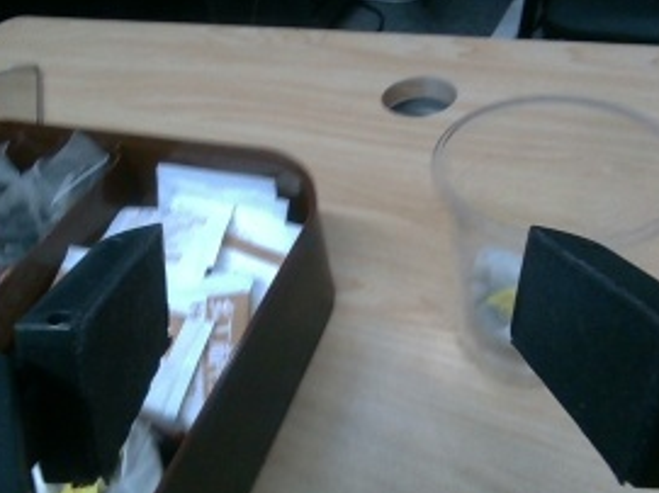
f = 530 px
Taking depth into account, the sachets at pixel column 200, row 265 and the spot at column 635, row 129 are 17 cm apart.
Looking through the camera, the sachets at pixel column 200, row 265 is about 24 cm away.
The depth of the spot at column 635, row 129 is 17 cm.
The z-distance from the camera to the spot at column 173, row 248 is 24 cm.
